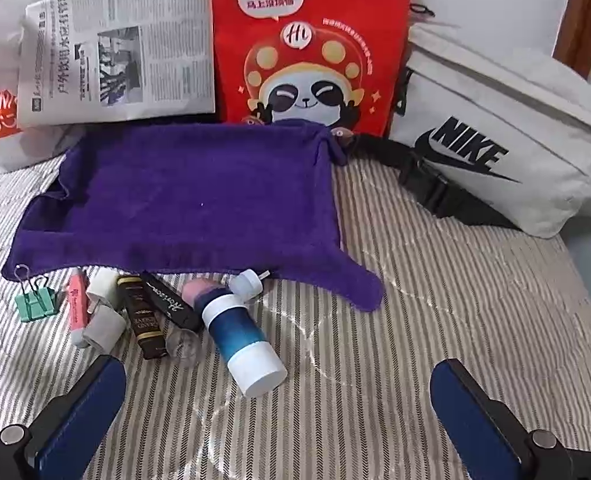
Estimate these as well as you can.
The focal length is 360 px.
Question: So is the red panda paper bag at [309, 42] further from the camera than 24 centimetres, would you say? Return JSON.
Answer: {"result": true}

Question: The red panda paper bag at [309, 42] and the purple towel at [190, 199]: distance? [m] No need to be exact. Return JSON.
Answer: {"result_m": 0.23}

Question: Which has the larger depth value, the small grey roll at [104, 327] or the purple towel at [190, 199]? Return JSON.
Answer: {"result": "purple towel"}

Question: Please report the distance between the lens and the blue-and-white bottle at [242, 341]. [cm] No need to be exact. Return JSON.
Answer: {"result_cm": 24}

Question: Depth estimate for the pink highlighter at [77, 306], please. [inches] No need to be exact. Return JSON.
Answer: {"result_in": 11}

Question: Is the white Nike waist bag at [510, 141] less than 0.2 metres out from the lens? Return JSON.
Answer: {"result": false}

